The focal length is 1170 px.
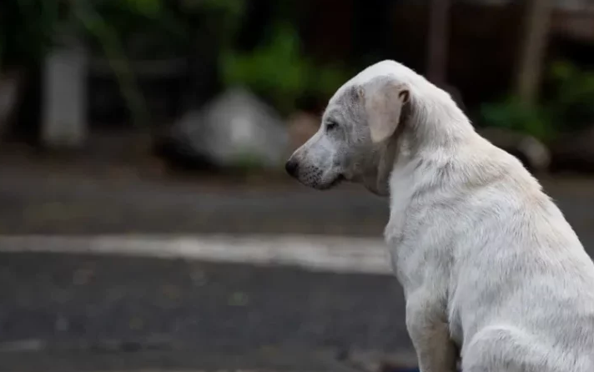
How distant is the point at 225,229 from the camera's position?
1135 centimetres

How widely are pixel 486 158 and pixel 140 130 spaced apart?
47.0 ft

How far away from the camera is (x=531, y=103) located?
1724 centimetres

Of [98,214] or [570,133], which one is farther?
[570,133]

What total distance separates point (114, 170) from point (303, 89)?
354 cm

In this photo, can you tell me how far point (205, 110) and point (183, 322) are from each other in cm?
853

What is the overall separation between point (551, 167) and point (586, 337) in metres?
12.8

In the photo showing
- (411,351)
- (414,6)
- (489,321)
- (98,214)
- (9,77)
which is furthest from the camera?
(414,6)

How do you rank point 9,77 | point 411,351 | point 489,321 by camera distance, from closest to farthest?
point 489,321, point 411,351, point 9,77

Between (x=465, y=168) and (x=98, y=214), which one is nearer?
(x=465, y=168)

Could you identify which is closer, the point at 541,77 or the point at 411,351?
the point at 411,351

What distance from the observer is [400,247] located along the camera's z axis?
12.6ft

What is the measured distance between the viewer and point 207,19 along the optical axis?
61.7ft

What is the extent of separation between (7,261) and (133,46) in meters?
10.1

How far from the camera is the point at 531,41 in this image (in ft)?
56.8

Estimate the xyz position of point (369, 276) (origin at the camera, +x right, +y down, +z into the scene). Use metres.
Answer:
(0.57, 0.71, 9.18)

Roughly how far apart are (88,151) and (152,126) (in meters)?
2.50

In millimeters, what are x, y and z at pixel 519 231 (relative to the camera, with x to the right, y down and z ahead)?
(689, 141, 3641)

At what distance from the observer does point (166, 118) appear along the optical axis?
19542mm

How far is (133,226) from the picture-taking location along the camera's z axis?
37.6 ft

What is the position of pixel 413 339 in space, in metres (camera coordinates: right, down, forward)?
(0.38, 0.50, 3.79)

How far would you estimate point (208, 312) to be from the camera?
25.3 feet

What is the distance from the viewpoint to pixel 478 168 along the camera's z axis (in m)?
3.84
